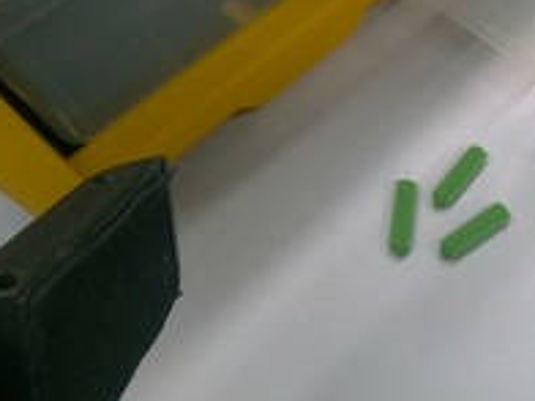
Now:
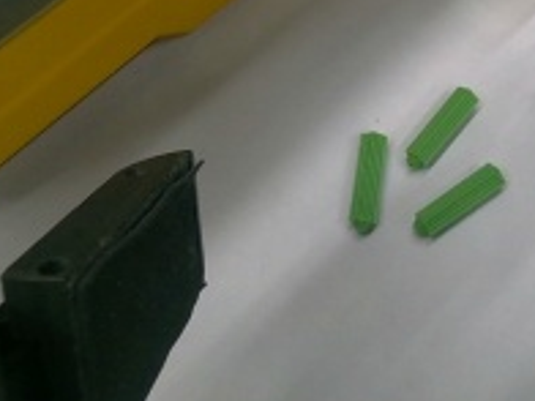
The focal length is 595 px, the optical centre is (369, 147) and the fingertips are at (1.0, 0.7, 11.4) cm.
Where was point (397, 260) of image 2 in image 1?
[425, 278]
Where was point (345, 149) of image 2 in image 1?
[384, 193]
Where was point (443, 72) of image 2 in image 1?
[459, 135]
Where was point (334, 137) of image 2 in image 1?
[374, 184]
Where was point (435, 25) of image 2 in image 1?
[452, 100]
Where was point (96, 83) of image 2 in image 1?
[192, 143]
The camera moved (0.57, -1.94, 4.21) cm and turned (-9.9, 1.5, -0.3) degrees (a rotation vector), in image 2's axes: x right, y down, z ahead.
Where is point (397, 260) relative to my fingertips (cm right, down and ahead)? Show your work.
Same point in image 1: (425, 278)
Lens distortion: small
Without the rotation = (425, 278) rotated by (9.9, -1.5, 0.3) degrees = (408, 173)
Shift in y = 173 - 260 = -87 px
Pixels from centre = 173 - 147 = 26 px
Depth = (focal length * move down - pixels from centre * move ahead) / shift = (595 * (-1.94) - 26 * 4.21) / (-87) = (-1154.3 - 109.46) / (-87) = -1263.76 / (-87) = 14.5 cm
Right of the camera = (x - centre x) * depth / focal length = (397 - 369) * 14.5 / 595 = 0.7 cm
Down from the camera = (y - centre y) * depth / focal length = (260 - 147) * 14.5 / 595 = 2.8 cm
Offset = (right, down, depth) - fingertips = (0.7, 2.8, 14.5) - (1.0, 0.7, 11.4) = (-0.3, 2.1, 3.1) cm
Between the fingers? no
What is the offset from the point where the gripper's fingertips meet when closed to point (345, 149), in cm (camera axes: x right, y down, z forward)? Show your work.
Same point in image 1: (384, 193)
Lens distortion: small
Without the rotation = (384, 193) rotated by (9.9, -1.5, 0.3) degrees = (368, 90)
Shift in y = 90 - 149 = -59 px
Pixels from centre = 90 - 147 = -57 px
Depth = (focal length * move down - pixels from centre * move ahead) / shift = (595 * (-1.94) - (-57) * 4.21) / (-59) = (-1154.3 - (-239.97)) / (-59) = -914.33 / (-59) = 15.5 cm
Right of the camera = (x - centre x) * depth / focal length = (345 - 369) * 15.5 / 595 = -0.6 cm
Down from the camera = (y - centre y) * depth / focal length = (149 - 147) * 15.5 / 595 = 0.1 cm
Offset = (right, down, depth) - fingertips = (-0.6, 0.1, 15.5) - (1.0, 0.7, 11.4) = (-1.6, -0.6, 4.1) cm
Between the fingers? no
